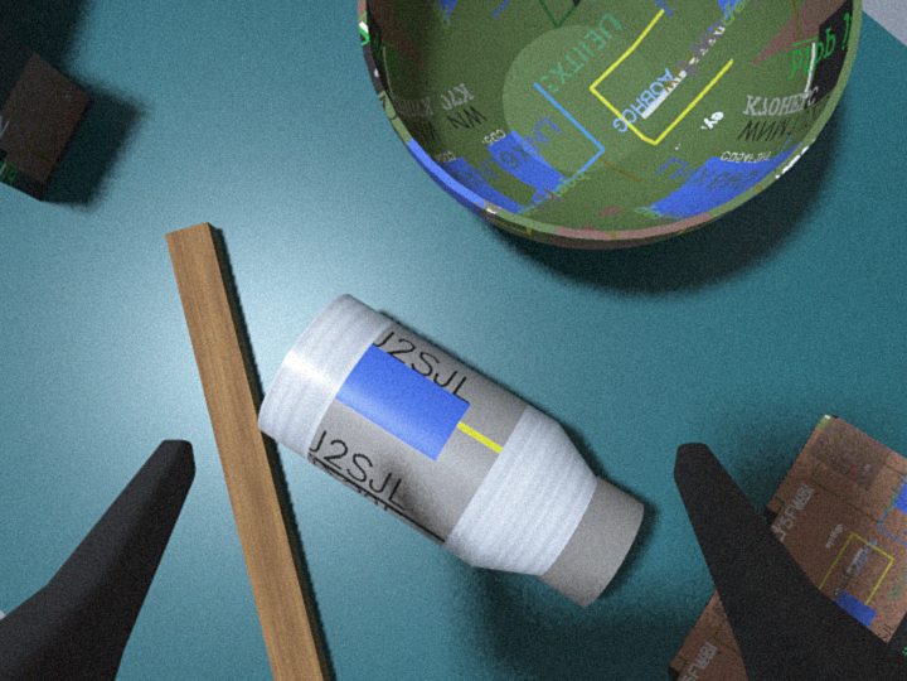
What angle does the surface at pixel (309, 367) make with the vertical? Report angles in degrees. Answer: 88 degrees
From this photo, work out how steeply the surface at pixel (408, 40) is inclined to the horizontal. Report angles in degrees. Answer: 64 degrees
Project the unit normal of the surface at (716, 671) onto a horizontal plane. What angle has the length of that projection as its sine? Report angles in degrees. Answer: 0 degrees
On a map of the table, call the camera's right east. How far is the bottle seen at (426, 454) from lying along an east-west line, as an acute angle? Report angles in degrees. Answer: 32 degrees
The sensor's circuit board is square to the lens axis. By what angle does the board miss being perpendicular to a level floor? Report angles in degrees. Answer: 84 degrees
